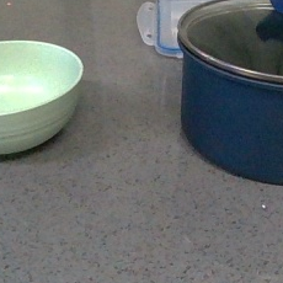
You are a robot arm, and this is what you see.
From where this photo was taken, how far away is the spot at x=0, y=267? roughly 29.7 cm
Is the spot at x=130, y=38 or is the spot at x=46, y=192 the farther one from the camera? the spot at x=130, y=38
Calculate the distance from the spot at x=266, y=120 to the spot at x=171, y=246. roughly 10.5 cm
